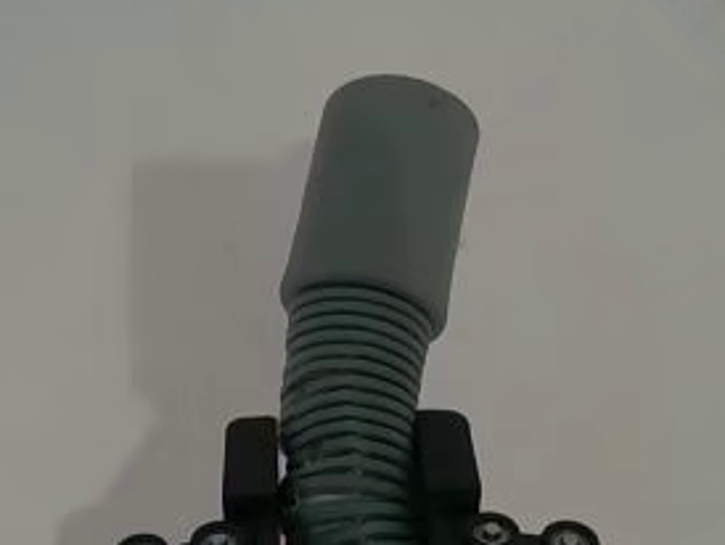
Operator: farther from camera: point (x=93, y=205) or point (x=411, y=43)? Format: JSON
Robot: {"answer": "point (x=411, y=43)"}
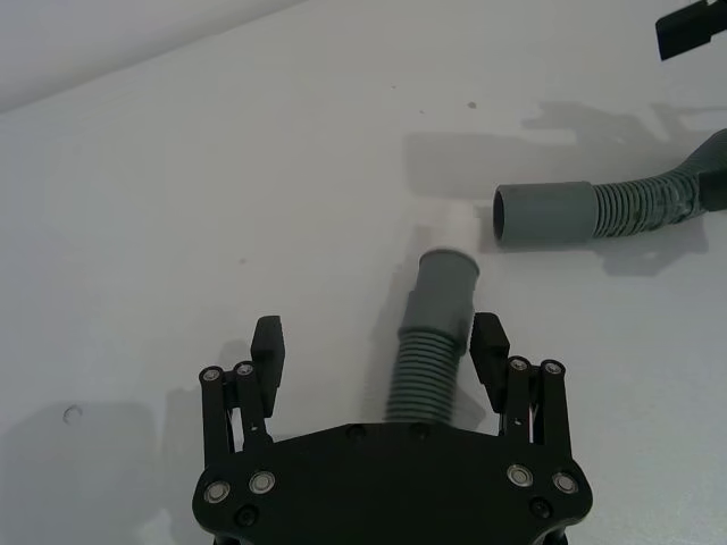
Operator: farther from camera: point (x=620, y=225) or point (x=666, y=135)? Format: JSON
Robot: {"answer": "point (x=666, y=135)"}
